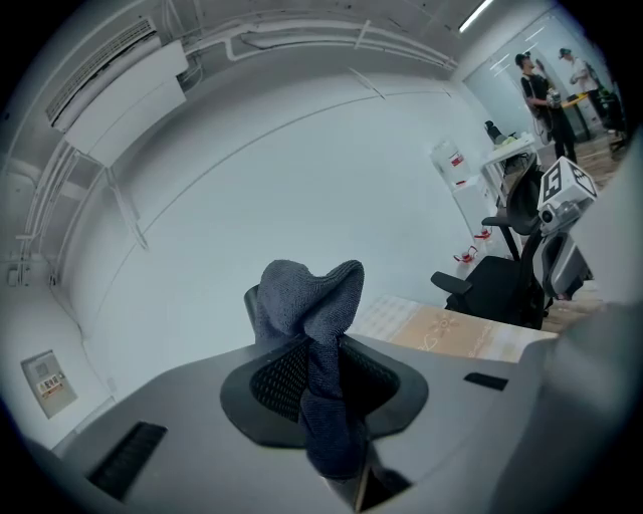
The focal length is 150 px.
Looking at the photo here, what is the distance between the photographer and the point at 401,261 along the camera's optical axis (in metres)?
1.02

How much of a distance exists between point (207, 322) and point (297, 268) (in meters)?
1.05

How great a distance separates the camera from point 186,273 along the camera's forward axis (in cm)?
77.2

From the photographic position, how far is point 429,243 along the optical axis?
1.08m

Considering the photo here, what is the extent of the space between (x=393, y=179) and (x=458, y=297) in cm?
96.1

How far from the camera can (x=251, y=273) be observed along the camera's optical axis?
0.85 metres

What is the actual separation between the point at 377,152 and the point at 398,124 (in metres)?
0.57

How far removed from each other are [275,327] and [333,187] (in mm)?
1017

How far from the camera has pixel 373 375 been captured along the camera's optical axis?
0.07m

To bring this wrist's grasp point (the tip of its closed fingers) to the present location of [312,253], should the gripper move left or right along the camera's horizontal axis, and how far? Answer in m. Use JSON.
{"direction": "left", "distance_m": 0.052}

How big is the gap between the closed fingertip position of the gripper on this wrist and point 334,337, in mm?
15

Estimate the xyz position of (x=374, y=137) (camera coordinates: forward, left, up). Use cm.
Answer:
(105.6, -46.4, 104.3)

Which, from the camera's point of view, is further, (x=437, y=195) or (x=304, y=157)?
(x=437, y=195)

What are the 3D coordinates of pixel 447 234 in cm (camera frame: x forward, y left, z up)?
(114.0, -116.7, 21.7)

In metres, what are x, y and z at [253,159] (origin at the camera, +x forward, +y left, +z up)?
(0.875, 0.453, 0.676)

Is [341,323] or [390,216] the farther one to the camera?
[390,216]

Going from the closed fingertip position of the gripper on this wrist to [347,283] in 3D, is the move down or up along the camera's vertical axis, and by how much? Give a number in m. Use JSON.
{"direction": "up", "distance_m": 0.035}

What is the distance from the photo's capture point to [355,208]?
3.222 feet

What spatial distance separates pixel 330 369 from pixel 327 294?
57 mm

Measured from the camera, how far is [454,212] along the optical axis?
1.19m

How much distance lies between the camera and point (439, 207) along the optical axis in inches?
45.02

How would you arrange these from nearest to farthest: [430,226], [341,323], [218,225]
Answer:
1. [341,323]
2. [218,225]
3. [430,226]

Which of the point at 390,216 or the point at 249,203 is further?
the point at 390,216

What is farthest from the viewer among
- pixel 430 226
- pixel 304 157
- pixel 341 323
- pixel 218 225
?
pixel 430 226

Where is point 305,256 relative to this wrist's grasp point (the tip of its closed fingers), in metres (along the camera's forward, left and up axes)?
(0.796, 0.094, 0.062)

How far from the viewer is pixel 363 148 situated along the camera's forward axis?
1.03 meters

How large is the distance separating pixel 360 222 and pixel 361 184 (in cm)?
29.3
